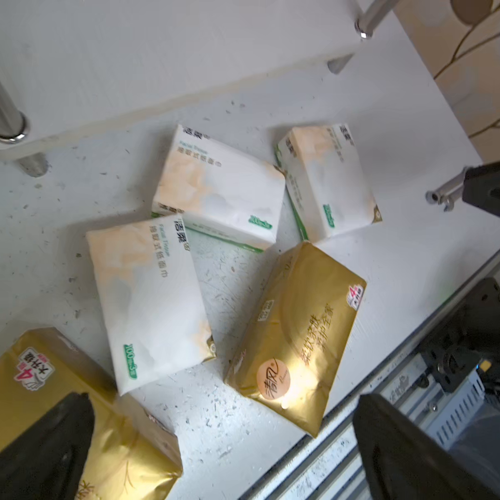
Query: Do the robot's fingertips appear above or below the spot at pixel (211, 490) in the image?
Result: above
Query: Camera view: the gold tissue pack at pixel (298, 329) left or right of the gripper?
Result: right
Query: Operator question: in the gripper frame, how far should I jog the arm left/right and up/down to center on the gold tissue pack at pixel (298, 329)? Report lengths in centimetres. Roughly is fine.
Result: 7 to the right, then 9 down
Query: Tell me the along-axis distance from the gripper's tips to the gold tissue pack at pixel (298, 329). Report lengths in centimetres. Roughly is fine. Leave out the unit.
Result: 14
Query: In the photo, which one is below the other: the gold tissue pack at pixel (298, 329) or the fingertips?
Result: the fingertips
